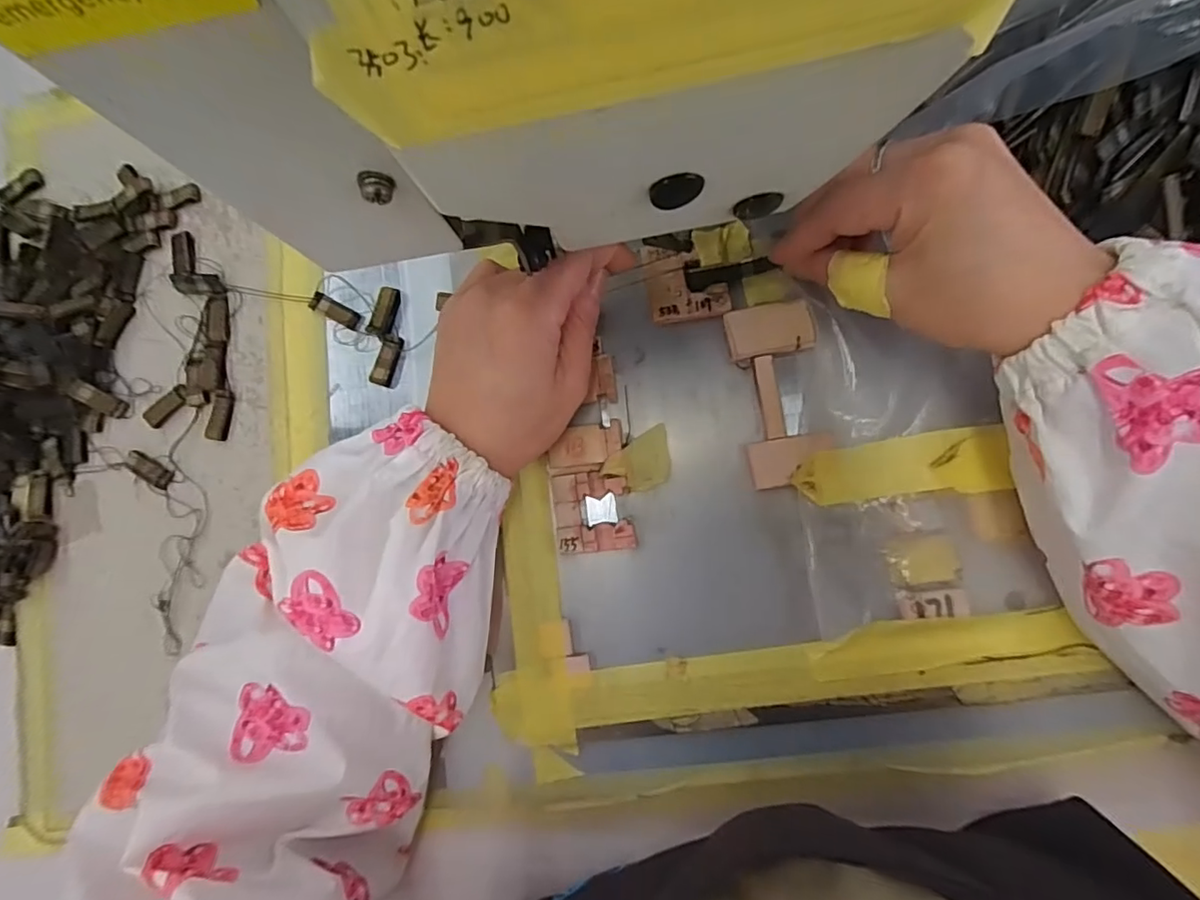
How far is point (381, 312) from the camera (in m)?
0.277
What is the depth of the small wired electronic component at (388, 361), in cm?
27.8
